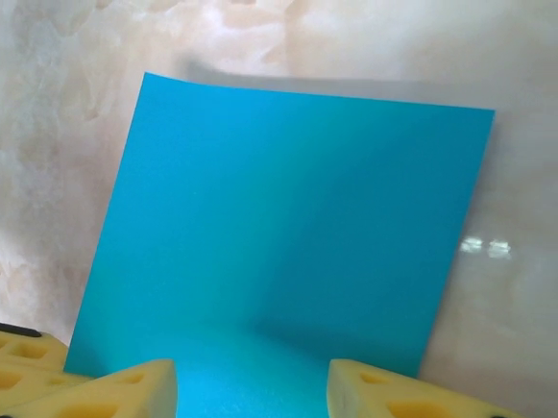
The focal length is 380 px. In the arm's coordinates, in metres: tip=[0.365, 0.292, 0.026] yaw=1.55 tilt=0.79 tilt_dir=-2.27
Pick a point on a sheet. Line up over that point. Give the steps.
Sheet: pixel (289, 220)
Going straight down, the gripper lands at: (270, 369)
Gap right in the image ~ 0.006 m
Gap up in the image ~ 0.039 m
Image right, in the arm's axes = (cos(yaw), sin(yaw)) = (cos(1.55), sin(1.55)) = (0.021, 1.000)
Image up, in the arm's axes = (-sin(yaw), cos(yaw)) = (-1.000, 0.021)
Move = gap right * image right + gap up * image up = 0.006 * (0.021, 1.000) + 0.039 * (-1.000, 0.021) = (-0.039, 0.007) m
Goal = tip + move = (0.365, 0.292) + (-0.039, 0.007) = (0.326, 0.299) m
Length of the move = sqrt((-0.039)**2 + 0.007**2) = 0.040 m
Lined up before moving (within 0.02 m)? 0.040 >= 0.02, so no
